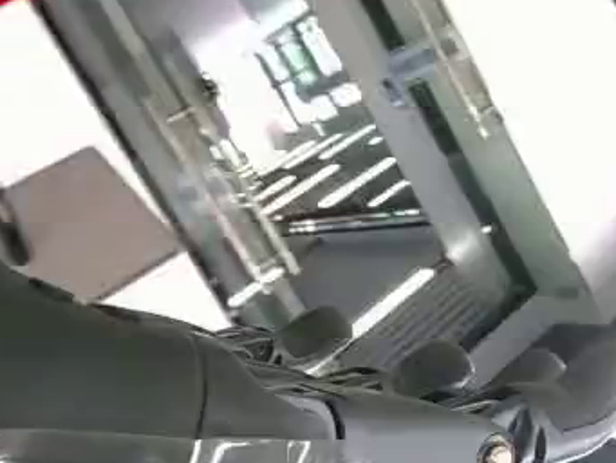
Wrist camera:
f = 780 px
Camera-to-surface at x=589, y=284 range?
3.27 meters from the camera.
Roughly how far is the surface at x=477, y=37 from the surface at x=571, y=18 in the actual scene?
Just about 0.52 meters.
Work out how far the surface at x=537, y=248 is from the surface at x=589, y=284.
I'd say 0.30 meters.
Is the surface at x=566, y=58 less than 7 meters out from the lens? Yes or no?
yes
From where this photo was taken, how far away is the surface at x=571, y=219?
Its depth is about 3.24 meters.
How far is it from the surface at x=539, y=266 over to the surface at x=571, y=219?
Best guess: 0.36 meters.
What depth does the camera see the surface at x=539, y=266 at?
About 3.52 meters from the camera.
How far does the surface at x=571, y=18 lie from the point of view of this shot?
Somewhere near 3.24 meters.
